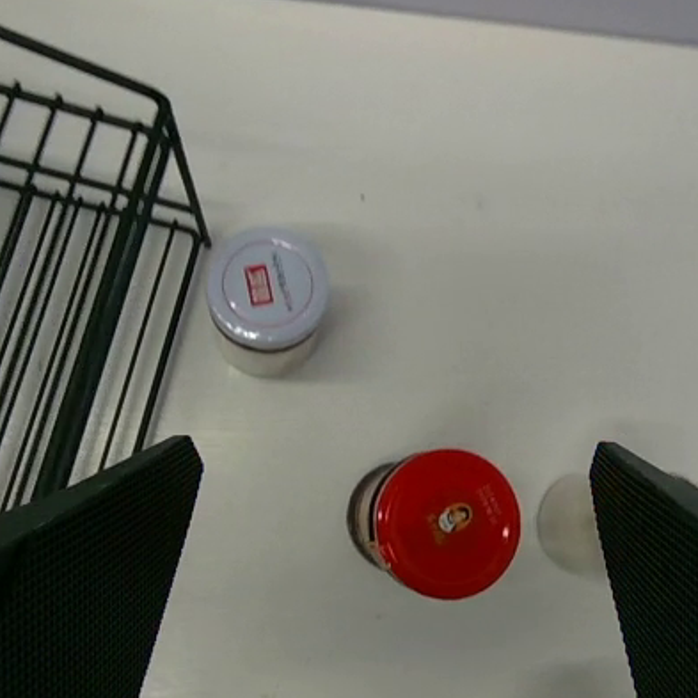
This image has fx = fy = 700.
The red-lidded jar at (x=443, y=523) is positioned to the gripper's right.
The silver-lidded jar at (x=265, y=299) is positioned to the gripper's left.
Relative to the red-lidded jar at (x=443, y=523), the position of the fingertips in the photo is higher.
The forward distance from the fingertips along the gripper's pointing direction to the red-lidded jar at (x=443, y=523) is 5.9 centimetres.
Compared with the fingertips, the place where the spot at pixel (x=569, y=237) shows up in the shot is higher.
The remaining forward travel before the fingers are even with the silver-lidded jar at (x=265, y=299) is 16.3 centimetres.
